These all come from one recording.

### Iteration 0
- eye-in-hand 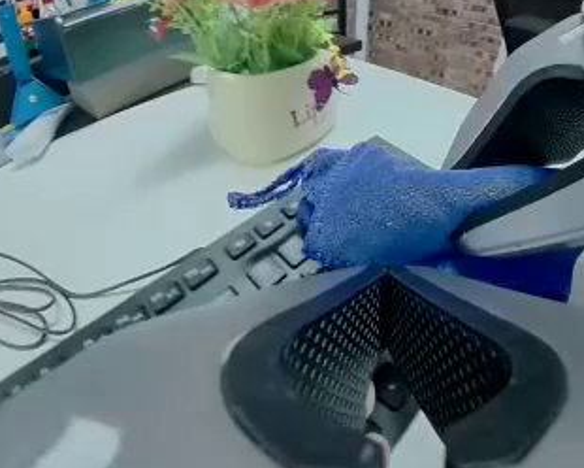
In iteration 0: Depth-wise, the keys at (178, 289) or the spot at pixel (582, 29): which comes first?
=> The spot at pixel (582, 29).

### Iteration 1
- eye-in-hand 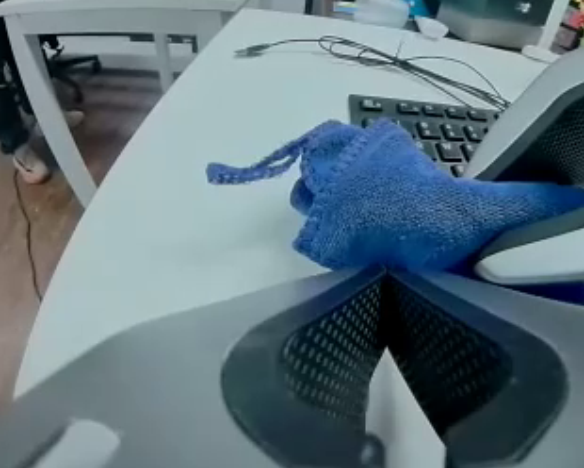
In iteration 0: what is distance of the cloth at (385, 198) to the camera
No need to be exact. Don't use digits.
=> One hundred thirteen millimetres.
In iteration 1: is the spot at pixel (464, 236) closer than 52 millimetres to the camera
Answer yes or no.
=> No.
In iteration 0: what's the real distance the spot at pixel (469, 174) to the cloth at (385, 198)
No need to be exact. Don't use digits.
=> Forty-one millimetres.
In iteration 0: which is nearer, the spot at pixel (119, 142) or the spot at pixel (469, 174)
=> The spot at pixel (469, 174).
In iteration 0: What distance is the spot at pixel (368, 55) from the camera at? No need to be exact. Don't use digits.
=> One thousand nine hundred ninety-seven millimetres.
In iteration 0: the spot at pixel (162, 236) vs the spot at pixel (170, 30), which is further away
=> The spot at pixel (170, 30).
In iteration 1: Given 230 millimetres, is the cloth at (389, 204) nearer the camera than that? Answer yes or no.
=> Yes.
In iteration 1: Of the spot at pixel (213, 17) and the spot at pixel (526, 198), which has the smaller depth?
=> The spot at pixel (526, 198).
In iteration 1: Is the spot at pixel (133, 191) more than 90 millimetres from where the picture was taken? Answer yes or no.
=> Yes.
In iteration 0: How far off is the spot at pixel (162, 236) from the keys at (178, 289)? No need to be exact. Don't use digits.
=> Seventy-four millimetres.
